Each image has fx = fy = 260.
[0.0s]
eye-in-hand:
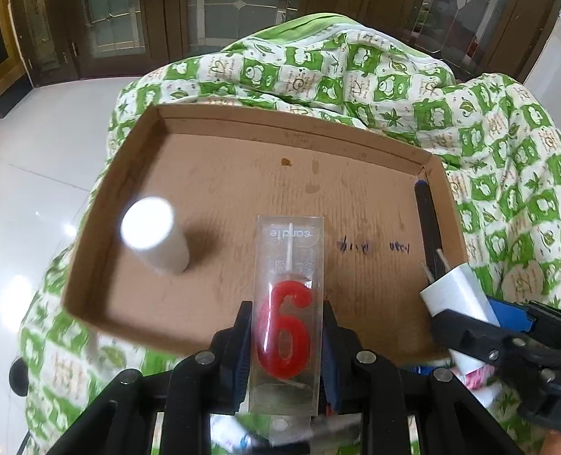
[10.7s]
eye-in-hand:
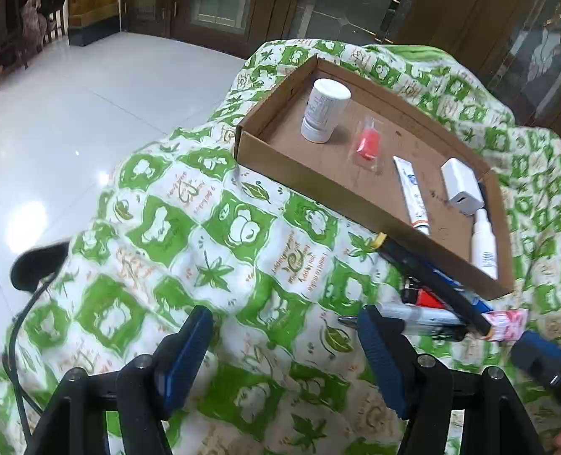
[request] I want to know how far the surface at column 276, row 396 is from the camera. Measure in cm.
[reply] 12.2
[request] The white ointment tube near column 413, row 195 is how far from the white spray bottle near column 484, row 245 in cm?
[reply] 9.7
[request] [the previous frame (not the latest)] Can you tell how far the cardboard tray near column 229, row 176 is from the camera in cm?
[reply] 22.0
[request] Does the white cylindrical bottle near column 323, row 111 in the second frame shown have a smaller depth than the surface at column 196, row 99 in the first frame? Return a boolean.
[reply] True
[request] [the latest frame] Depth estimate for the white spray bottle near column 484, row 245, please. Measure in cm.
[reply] 20.2
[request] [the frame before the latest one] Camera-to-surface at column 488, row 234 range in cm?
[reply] 21.9
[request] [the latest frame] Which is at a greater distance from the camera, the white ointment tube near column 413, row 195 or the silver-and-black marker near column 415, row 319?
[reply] white ointment tube
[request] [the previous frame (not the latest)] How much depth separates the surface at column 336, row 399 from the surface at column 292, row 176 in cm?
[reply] 16.7
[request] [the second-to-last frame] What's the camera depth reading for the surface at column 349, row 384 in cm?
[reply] 6.6
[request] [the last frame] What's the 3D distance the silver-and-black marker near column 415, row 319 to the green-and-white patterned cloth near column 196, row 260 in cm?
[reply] 15.8
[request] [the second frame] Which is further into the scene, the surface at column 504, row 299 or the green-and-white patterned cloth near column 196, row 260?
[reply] surface at column 504, row 299
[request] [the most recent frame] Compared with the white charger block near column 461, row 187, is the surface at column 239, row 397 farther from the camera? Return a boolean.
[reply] False
